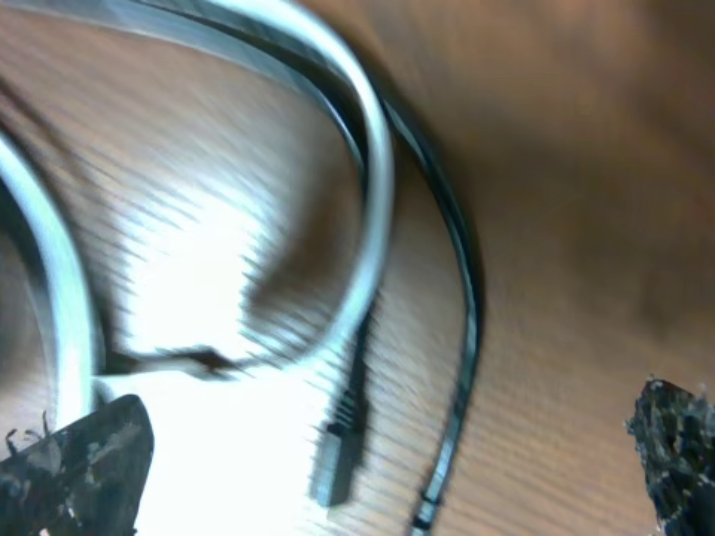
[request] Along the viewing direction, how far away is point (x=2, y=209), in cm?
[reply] It's roughly 12.3 centimeters from the lens.
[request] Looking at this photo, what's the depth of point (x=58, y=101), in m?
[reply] Its depth is about 0.114 meters.
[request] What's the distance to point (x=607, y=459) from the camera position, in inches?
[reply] It's roughly 4.8 inches from the lens.
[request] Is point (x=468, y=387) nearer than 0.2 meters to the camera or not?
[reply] Yes
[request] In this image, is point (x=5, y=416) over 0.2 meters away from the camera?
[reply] No
